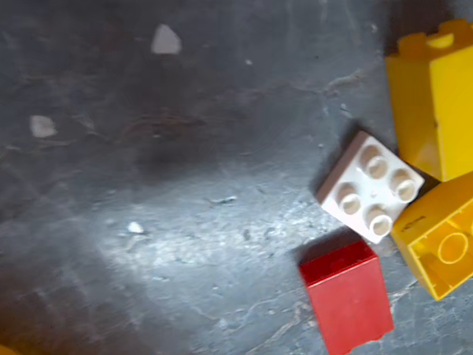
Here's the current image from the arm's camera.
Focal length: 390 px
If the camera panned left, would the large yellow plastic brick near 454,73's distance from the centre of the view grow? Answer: yes
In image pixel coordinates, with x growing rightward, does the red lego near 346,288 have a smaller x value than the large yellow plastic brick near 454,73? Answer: yes
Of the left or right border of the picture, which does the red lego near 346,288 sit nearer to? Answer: right
